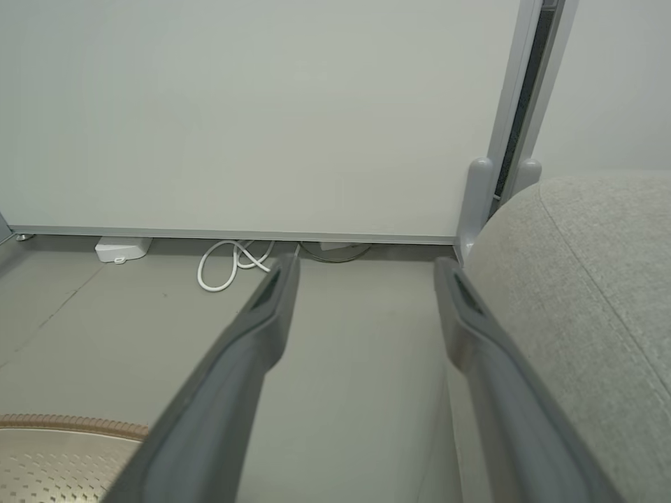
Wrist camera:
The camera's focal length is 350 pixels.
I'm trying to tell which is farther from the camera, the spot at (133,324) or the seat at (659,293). the spot at (133,324)
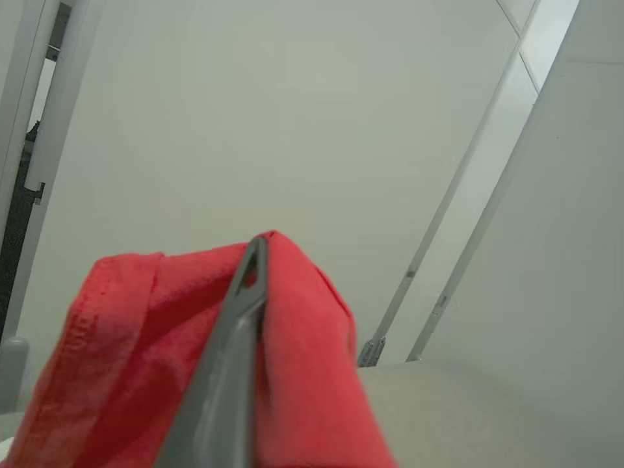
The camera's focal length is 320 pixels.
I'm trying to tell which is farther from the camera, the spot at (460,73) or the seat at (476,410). the spot at (460,73)
